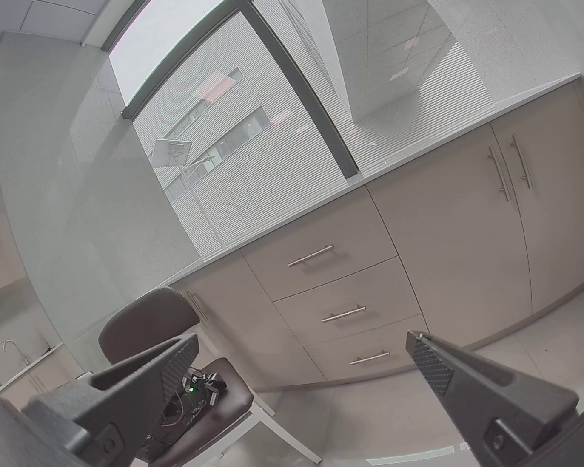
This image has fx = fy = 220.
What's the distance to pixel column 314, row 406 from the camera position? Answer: Around 83 centimeters.
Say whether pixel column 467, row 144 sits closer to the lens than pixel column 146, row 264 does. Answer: Yes.
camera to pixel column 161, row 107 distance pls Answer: Around 121 centimeters.
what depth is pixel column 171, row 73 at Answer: Around 112 centimeters.
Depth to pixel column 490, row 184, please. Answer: Around 43 centimeters.
